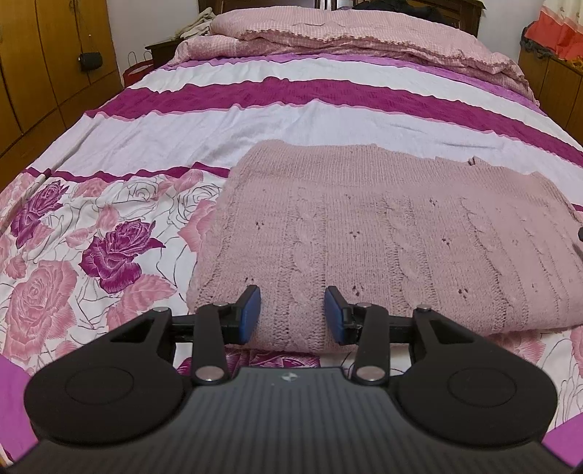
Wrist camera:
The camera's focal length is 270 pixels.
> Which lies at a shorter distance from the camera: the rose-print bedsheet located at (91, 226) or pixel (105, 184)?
rose-print bedsheet located at (91, 226)
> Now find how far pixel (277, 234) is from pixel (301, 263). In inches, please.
1.4
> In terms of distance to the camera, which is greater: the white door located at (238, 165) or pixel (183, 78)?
not in frame
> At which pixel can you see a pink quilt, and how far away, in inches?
(346, 40), 31.8 in
